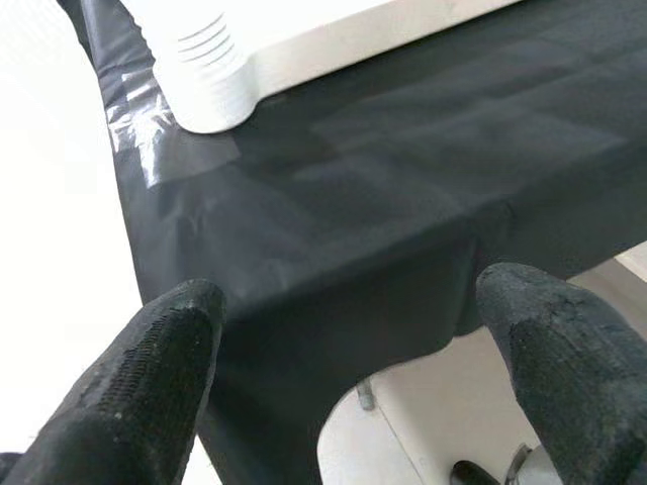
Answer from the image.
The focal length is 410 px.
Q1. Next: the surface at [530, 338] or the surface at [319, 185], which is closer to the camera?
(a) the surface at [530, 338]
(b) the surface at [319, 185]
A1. a

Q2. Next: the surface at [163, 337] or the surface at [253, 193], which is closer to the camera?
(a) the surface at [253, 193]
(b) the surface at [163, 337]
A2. b

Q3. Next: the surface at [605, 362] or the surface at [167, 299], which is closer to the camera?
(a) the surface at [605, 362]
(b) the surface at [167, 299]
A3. a

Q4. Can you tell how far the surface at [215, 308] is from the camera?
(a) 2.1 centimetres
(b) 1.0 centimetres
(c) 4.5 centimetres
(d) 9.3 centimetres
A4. d

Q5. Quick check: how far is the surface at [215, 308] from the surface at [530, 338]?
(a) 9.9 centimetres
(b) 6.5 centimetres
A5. b

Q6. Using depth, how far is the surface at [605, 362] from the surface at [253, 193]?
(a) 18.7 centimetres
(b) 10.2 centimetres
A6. a

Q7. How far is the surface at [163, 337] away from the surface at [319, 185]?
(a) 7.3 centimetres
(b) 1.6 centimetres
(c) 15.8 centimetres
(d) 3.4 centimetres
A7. c

